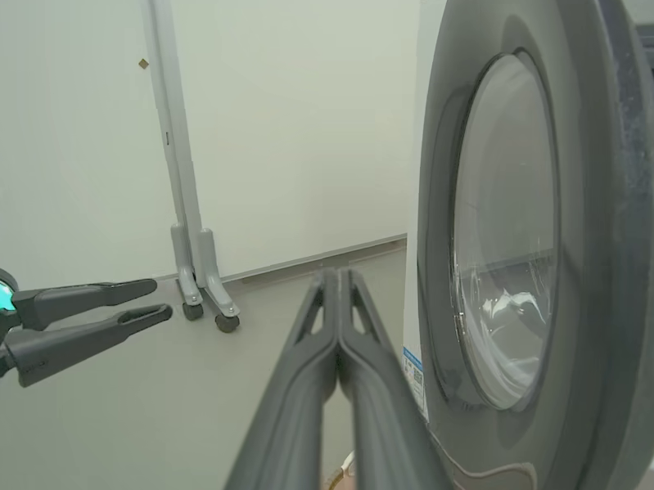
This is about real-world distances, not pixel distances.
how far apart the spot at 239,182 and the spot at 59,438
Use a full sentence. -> The 3D distance between the spot at 239,182 and the spot at 59,438 comes to 0.681 m.
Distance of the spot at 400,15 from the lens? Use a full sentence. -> From where the picture was taken, the spot at 400,15 is about 1.121 m away.
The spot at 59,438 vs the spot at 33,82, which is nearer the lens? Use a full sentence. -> From the camera's viewpoint, the closer of the spot at 59,438 and the spot at 33,82 is the spot at 59,438.
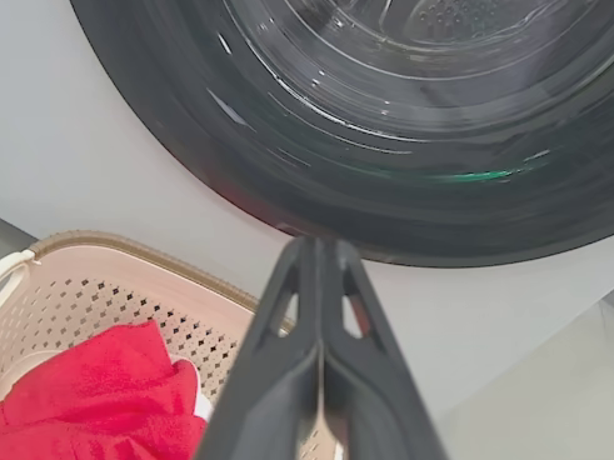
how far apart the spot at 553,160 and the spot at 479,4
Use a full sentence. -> The 3D distance between the spot at 553,160 and the spot at 479,4 comes to 0.115 m.
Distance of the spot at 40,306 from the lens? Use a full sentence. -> From where the picture was taken, the spot at 40,306 is about 0.460 m away.
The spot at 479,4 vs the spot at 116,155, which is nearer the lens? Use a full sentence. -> From the camera's viewpoint, the closer of the spot at 479,4 and the spot at 116,155 is the spot at 479,4.
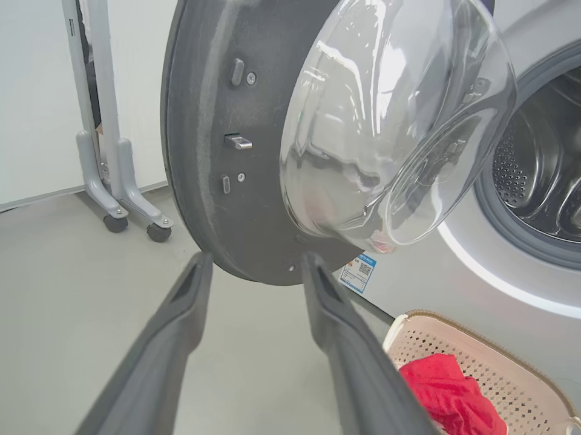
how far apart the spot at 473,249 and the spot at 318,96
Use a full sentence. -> The 3D distance between the spot at 473,249 and the spot at 318,96 comes to 0.470 m.
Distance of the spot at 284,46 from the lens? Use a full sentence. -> From where the picture was taken, the spot at 284,46 is about 0.200 m away.
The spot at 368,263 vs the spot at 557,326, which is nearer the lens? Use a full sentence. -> From the camera's viewpoint, the closer of the spot at 368,263 and the spot at 557,326 is the spot at 557,326.
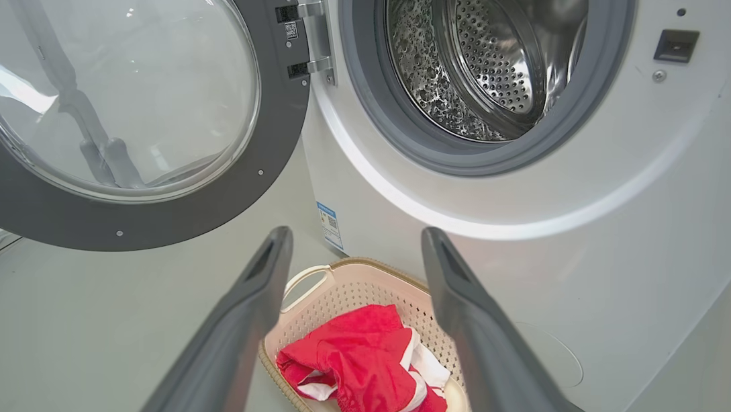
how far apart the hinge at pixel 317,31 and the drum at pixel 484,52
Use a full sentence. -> The 3D distance between the hinge at pixel 317,31 and the drum at pixel 484,52 comes to 0.342 m.
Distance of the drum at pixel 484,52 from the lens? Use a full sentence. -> From where the picture was taken, the drum at pixel 484,52 is about 0.626 m away.
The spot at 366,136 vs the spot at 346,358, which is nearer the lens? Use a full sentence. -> From the camera's viewpoint, the closer of the spot at 366,136 and the spot at 346,358 is the spot at 346,358.
